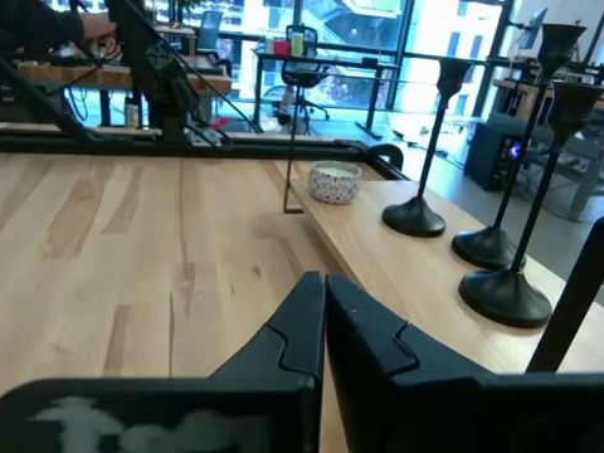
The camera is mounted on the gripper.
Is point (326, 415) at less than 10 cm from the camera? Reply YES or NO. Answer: NO.
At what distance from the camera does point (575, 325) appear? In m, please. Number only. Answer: 0.154
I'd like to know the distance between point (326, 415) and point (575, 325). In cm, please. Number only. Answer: 16.7
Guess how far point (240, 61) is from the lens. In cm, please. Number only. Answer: 367.6
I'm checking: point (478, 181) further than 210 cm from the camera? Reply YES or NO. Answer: YES.
